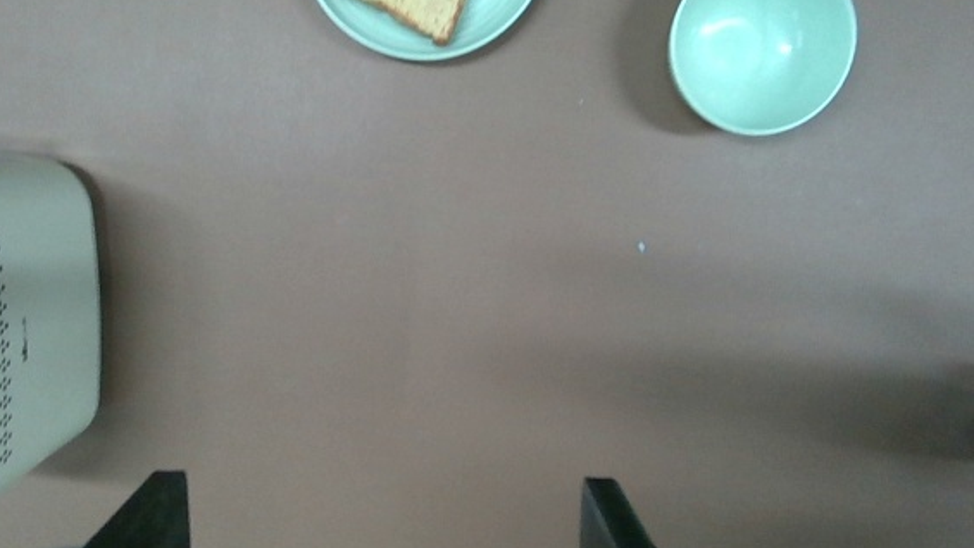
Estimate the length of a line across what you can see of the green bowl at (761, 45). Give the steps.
Actual size ~ 13.6 cm
Opposite edges: (669, 40), (855, 40)
Apparent size = 855 - 669 = 186 px
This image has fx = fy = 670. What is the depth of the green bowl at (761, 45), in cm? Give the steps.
Depth = focal length * actual size / apparent size = 670 * 13.6 / 186 = 49.0 cm
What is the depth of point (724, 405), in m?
0.589
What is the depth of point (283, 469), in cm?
61.3
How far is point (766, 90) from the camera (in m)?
0.534
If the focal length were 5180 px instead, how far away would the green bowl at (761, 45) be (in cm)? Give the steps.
Depth = focal length * actual size / apparent size = 5180 * 13.6 / 186 = 378.8 cm
